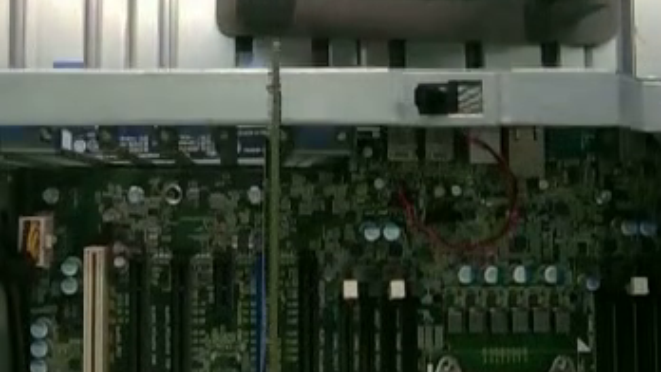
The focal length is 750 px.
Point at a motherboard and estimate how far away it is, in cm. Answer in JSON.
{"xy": [418, 331], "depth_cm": 36.0}
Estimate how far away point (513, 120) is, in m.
0.217
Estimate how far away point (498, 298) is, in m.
0.361
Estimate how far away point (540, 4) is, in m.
0.387
